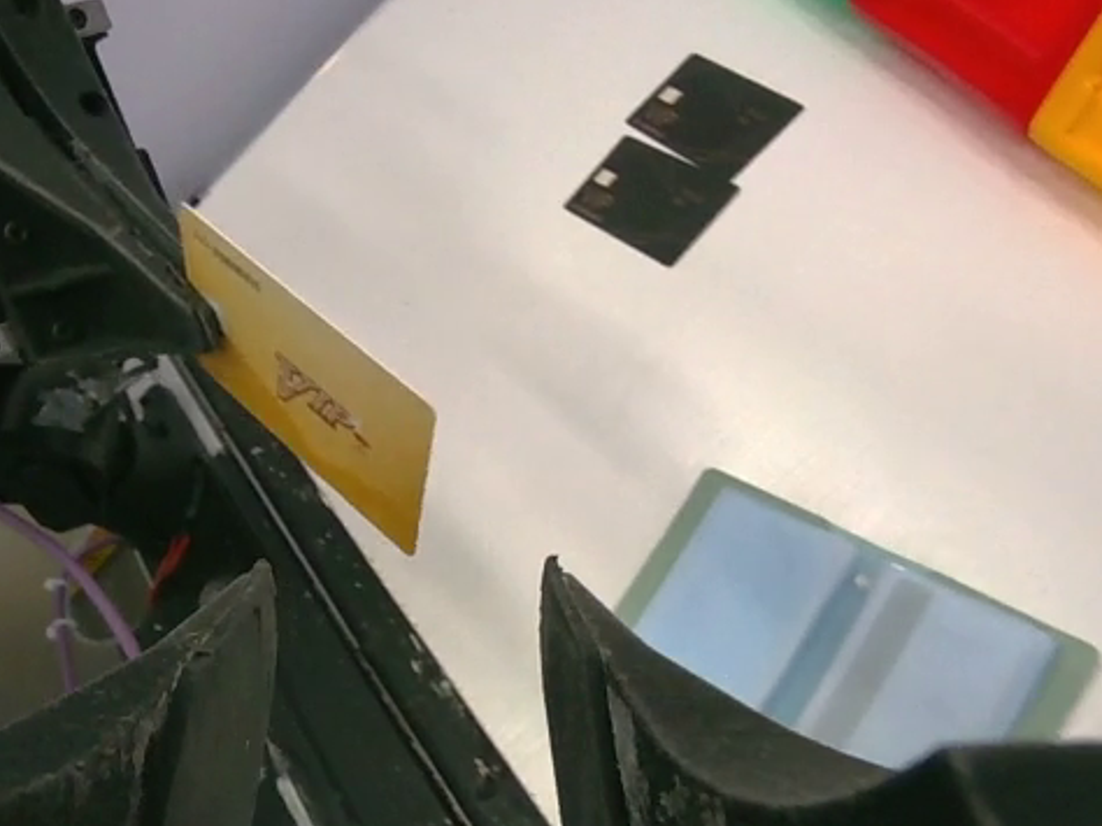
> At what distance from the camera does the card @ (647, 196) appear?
48 cm
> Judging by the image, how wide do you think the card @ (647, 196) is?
6 cm
